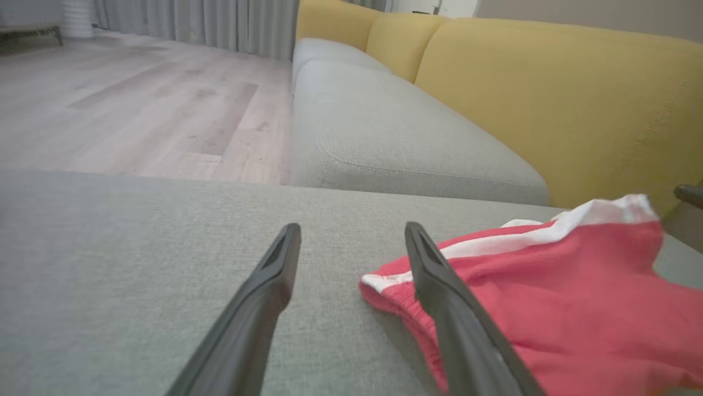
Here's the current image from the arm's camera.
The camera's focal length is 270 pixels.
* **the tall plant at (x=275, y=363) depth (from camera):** no tall plant visible
* **yellow backrest position in the image:** (x=549, y=99)
* **lens-to-point at (x=210, y=25) distance:** 278.9 centimeters
* **depth at the point at (x=572, y=308):** 17.2 centimeters
* **grey sofa seat (x, y):** (x=395, y=143)
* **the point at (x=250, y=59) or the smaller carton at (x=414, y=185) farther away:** no smaller carton in this image
